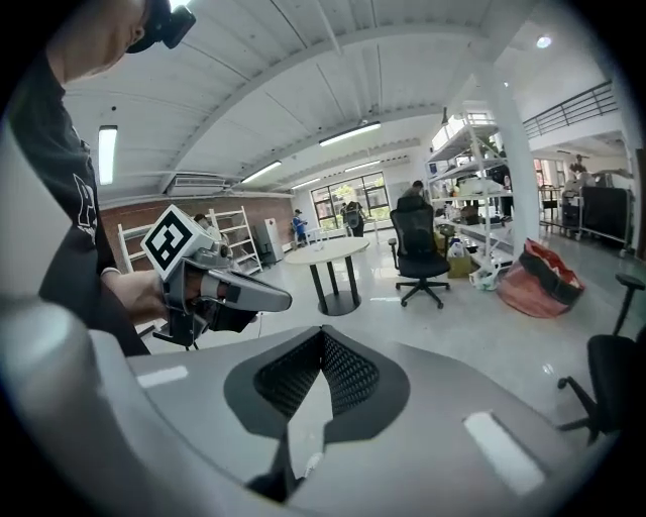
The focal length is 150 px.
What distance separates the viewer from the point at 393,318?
138.2cm

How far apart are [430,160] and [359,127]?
4.991ft

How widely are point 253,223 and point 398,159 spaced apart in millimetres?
6071

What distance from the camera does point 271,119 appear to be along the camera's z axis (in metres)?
1.961

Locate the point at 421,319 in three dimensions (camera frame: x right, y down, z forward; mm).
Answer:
(934, 643, 1236)

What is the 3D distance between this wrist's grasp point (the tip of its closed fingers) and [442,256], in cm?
179.6

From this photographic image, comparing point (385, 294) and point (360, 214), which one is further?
point (360, 214)

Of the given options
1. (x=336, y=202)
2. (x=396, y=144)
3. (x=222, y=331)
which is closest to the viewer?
(x=222, y=331)

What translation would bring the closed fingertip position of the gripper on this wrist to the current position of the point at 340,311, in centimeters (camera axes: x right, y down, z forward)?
(21.3, 64.5, 160.8)

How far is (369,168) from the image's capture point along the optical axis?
17.803ft

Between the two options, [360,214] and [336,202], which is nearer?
[360,214]

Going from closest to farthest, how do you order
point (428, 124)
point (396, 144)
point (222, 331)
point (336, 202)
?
point (222, 331) → point (428, 124) → point (396, 144) → point (336, 202)

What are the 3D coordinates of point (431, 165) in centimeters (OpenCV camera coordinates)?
(446.4, -358.2, 500.8)

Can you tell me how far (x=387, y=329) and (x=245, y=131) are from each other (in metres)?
3.475

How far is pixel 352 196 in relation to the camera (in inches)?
224.24

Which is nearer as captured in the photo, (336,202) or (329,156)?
(329,156)

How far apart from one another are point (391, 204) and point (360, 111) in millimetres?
4148

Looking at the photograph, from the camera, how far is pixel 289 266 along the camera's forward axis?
4327mm

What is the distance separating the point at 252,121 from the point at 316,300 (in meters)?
2.962

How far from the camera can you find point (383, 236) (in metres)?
5.164

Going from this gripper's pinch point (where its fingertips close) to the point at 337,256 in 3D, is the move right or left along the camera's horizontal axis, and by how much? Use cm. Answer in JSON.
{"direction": "right", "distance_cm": 13.2}

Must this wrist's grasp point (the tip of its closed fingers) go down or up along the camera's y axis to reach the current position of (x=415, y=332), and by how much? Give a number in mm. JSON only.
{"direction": "down", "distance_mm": 651}

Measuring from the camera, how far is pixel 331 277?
6.793 ft

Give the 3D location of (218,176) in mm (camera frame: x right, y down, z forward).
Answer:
(-2575, -1868, 3103)

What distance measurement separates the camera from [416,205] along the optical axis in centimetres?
153.2

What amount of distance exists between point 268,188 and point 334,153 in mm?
2945

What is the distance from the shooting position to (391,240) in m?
1.529
